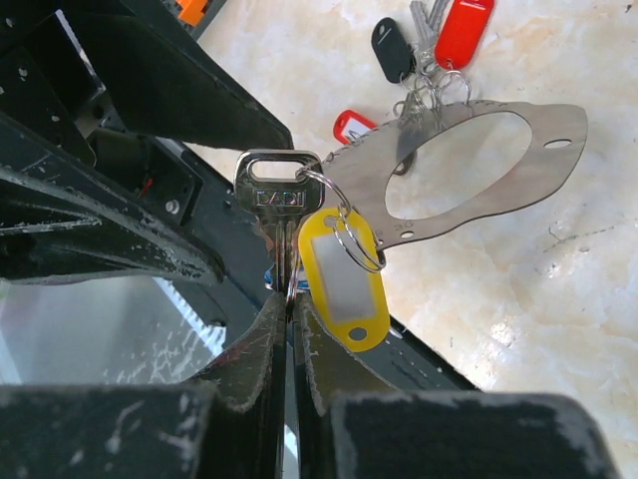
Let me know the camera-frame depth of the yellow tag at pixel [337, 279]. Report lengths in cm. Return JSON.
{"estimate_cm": 13.9}
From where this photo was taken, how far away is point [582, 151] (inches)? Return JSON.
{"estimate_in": 8.5}
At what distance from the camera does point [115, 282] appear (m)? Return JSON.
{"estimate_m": 0.478}
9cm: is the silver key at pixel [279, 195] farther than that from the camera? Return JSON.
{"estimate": true}
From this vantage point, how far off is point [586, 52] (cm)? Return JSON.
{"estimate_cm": 21.9}
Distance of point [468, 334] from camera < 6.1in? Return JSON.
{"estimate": false}
